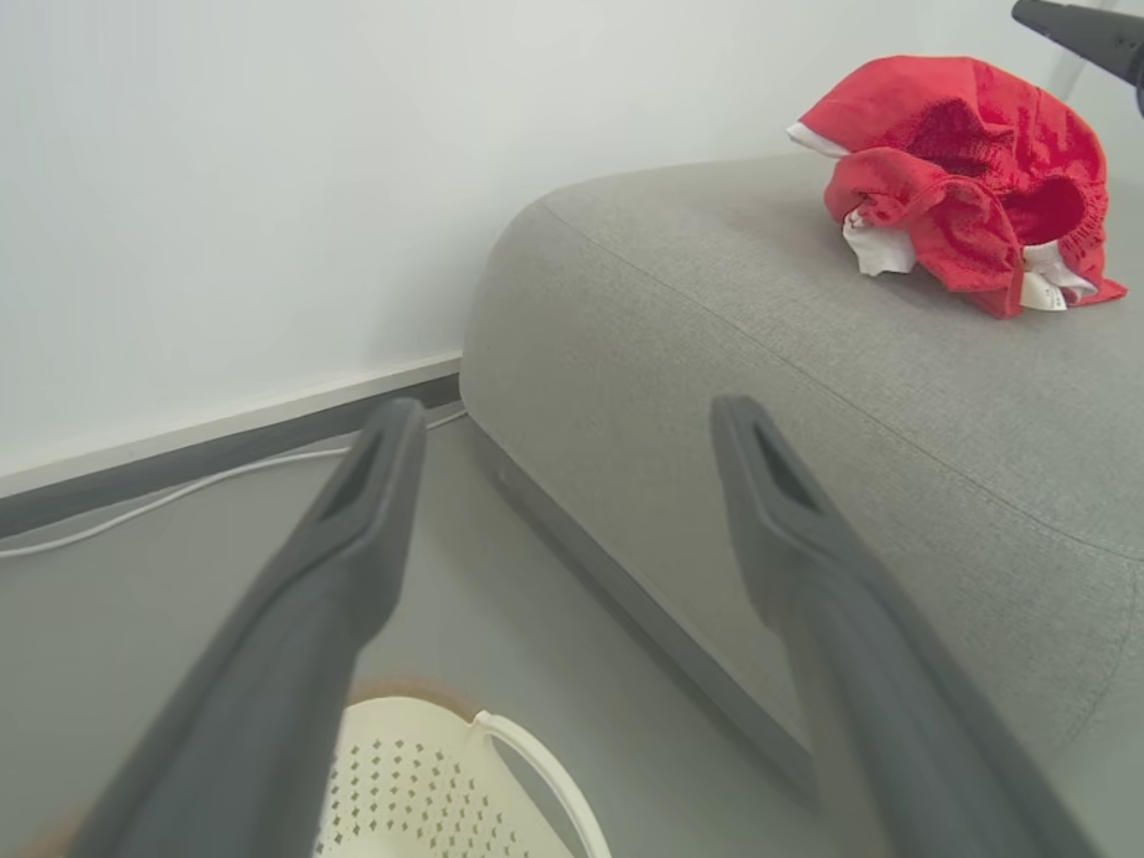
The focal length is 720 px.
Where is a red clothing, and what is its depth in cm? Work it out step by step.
Position in the image: (962, 171)
Opposite edges: (932, 57), (971, 303)
Span in the image = √((971 − 932)² + (303 − 57)²) = 249 px
Physical span ≈ 17.3 cm
Distance from the camera = focal length × physical span ÷ span in the image = 720 × 17.3 ÷ 249 = 50.0 cm
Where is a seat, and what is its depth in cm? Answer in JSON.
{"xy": [889, 393], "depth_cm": 43.6}
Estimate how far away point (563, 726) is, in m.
0.59
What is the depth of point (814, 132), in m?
0.53
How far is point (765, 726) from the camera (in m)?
0.51
